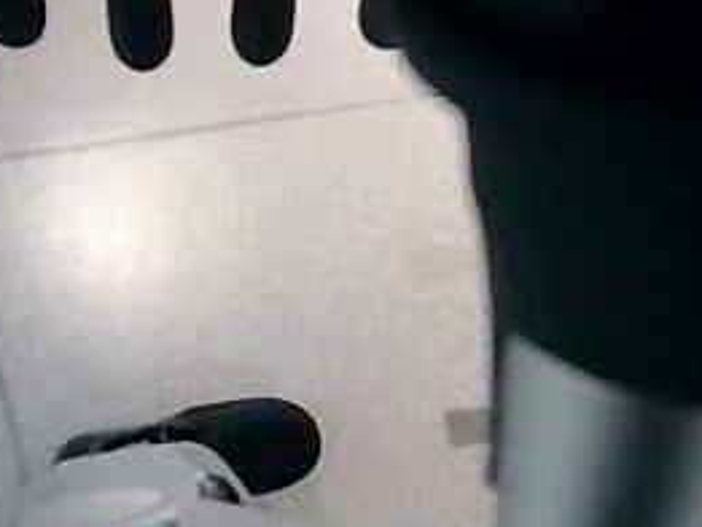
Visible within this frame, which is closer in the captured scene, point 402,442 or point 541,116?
point 541,116

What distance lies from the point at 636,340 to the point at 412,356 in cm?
59.6

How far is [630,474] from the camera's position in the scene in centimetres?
6.9

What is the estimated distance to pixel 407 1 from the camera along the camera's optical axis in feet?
0.225

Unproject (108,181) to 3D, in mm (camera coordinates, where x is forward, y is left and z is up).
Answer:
(642, 188, 65)

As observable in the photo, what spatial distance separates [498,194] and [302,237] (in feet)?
1.962

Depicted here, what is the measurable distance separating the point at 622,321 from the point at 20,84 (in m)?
0.664

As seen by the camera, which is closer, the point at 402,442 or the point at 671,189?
the point at 671,189

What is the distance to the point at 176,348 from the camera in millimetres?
617

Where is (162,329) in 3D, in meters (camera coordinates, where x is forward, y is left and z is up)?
(0.619, 0.142, -0.049)

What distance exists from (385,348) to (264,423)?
11.7 cm

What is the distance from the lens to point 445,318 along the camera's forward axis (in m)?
0.671

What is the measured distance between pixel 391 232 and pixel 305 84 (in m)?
0.140

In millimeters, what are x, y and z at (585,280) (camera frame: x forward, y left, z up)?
(65, -17, -1)

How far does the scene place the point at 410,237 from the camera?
26.90 inches

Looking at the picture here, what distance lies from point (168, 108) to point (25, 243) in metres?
0.156

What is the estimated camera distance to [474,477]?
2.101 ft

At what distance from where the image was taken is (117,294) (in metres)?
0.619

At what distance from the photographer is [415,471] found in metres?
0.632

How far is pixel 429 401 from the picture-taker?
2.129ft

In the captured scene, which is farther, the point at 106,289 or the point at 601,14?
the point at 106,289
